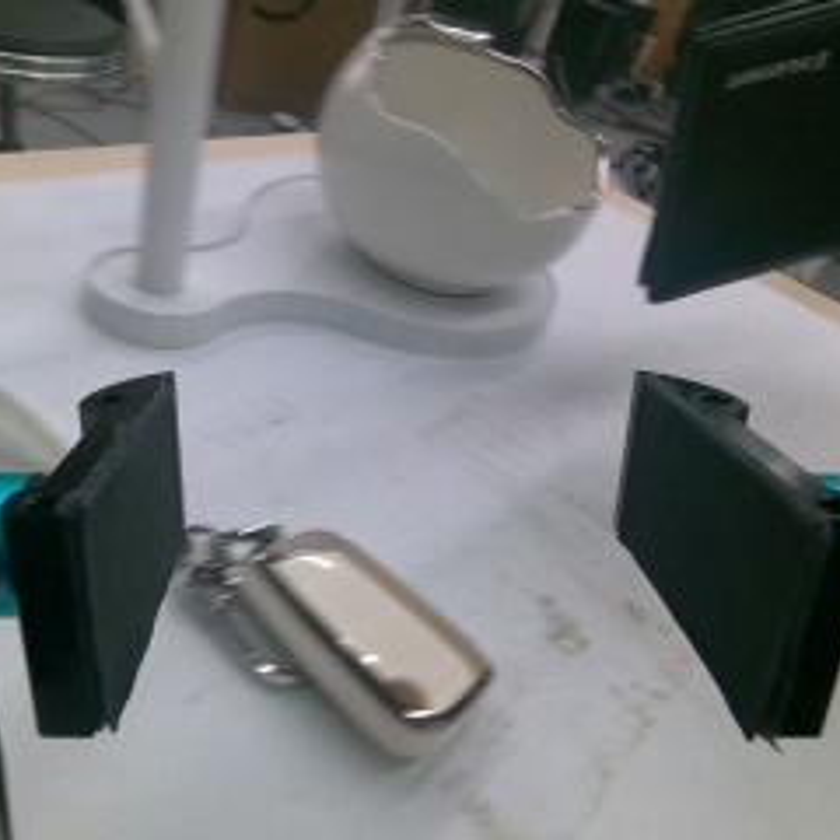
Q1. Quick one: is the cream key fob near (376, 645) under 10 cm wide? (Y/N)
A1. Y

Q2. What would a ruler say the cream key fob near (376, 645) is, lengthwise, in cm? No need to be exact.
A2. 9

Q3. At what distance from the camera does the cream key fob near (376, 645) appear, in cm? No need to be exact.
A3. 19

